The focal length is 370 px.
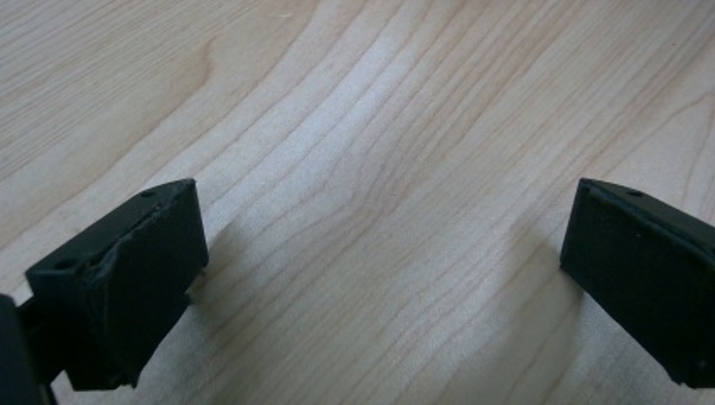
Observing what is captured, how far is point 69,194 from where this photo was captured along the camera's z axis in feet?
0.33

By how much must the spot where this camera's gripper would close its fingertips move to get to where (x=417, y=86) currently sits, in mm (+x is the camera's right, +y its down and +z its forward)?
(9, -39, 4)

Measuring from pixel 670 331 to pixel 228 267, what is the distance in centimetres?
9.2

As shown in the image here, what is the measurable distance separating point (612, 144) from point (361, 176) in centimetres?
7.6

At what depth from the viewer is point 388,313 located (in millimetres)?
90

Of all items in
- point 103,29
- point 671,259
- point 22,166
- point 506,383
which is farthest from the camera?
point 103,29

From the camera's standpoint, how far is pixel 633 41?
0.12 meters

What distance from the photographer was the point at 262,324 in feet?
0.29

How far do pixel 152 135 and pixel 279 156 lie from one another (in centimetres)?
3.9

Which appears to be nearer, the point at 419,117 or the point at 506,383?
the point at 506,383

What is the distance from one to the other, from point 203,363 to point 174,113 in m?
0.07

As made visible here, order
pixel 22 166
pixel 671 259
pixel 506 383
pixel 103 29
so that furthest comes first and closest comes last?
1. pixel 103 29
2. pixel 22 166
3. pixel 506 383
4. pixel 671 259

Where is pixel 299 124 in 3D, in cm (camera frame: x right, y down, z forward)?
(-1.8, -2.4, 11.0)

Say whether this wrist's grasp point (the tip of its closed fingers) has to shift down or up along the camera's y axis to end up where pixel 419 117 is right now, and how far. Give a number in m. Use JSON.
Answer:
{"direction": "up", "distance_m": 0.028}

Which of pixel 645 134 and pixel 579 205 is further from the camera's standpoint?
pixel 645 134

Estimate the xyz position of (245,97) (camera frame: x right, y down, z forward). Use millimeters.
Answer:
(-35, -33, 114)

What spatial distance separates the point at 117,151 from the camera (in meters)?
0.11

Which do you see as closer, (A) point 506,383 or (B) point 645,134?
(A) point 506,383

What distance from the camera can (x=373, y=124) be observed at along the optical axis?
0.11 m

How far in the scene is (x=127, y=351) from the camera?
0.194 feet

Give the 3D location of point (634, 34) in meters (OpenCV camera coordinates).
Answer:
(0.096, -0.058, 0.125)

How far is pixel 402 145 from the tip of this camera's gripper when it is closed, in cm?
1.9

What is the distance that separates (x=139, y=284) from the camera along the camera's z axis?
0.06m

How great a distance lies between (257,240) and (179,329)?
2.8cm

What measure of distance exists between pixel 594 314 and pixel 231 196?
0.323ft

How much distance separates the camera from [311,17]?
0.13m

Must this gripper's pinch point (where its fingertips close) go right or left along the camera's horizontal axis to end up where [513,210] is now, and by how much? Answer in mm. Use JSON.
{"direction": "right", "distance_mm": 33}
